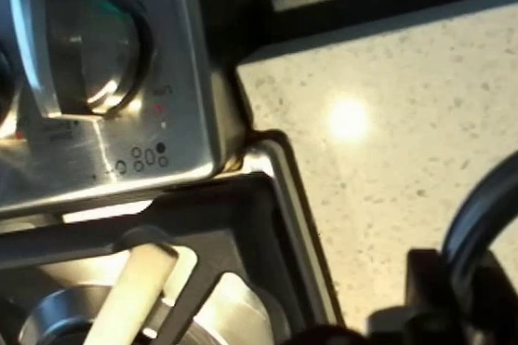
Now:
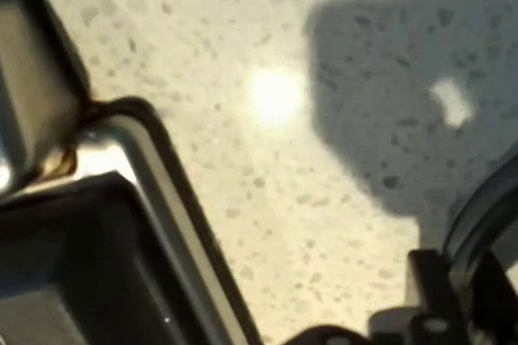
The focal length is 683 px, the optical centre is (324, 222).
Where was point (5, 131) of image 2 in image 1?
[212, 143]
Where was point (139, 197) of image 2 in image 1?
[274, 187]
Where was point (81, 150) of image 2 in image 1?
[246, 157]
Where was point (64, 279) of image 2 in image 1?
[234, 226]
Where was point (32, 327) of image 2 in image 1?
[213, 251]
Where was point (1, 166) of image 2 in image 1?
[209, 162]
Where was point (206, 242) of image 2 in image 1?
[307, 218]
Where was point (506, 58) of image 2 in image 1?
[491, 128]
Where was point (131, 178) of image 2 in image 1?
[271, 175]
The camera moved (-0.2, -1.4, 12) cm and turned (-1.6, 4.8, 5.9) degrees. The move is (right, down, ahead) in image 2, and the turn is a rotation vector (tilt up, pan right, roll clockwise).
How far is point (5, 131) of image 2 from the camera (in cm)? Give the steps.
Same point in image 1: (212, 143)
Lens distortion: small
Corrected for the turn = (212, 143) rotated by (1.6, -4.8, -5.9) degrees = (143, 137)
Shift in x = 143 - 5 = 138 px
Pixels from centre = 143 - 324 = -181 px
Depth = (focal length · move right - pixels from centre · move ahead) / shift = (683 · (-0.2) - (-181) · 12) / 138 = (-136.6 - (-2172)) / 138 = 2035.4 / 138 = 14.7 cm
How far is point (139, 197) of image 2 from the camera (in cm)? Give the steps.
Same point in image 1: (274, 187)
Lens distortion: small
Corrected for the turn = (274, 187) rotated by (1.6, -4.8, -5.9) degrees = (212, 176)
Shift in x = 212 - 139 = 73 px
Pixels from centre = 212 - 324 = -112 px
Depth = (focal length · move right - pixels from centre · move ahead) / shift = (683 · (-0.2) - (-112) · 12) / 73 = (-136.6 - (-1344)) / 73 = 1207.4 / 73 = 16.5 cm
